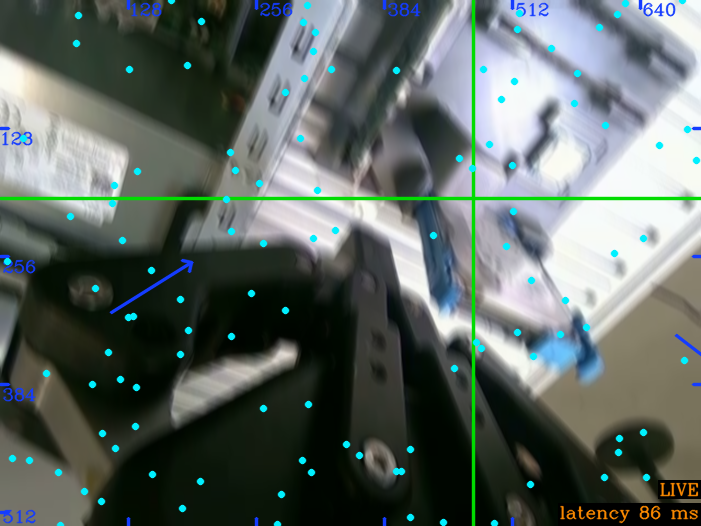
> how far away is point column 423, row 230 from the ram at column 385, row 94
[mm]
94mm
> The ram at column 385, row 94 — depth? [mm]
278mm
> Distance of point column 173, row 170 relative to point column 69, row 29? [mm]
110mm
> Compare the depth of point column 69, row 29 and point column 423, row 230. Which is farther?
point column 423, row 230
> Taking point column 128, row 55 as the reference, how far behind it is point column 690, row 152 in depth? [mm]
110mm
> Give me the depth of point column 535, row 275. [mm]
310mm
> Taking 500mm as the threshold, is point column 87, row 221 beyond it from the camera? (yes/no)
no
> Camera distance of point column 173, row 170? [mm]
204mm
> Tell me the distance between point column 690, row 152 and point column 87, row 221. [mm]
443mm
